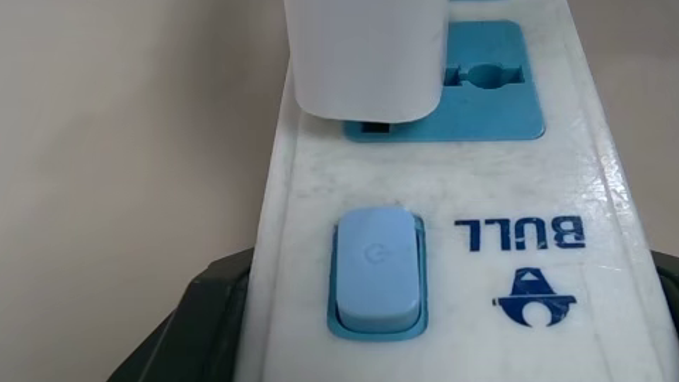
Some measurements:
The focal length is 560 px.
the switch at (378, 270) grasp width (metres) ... 0.011
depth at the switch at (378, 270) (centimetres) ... 7.3
